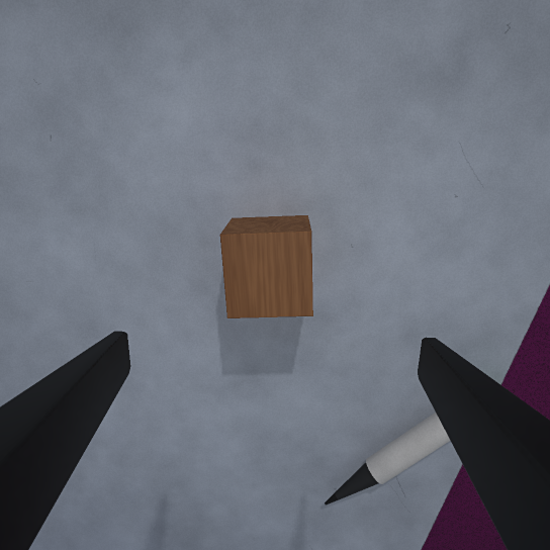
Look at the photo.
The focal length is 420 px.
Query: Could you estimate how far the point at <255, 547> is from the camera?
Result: roughly 31.8 centimetres
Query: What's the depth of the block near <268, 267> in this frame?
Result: roughly 20.4 centimetres
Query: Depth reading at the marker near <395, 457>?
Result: roughly 26.9 centimetres
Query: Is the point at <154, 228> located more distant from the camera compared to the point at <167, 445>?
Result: no
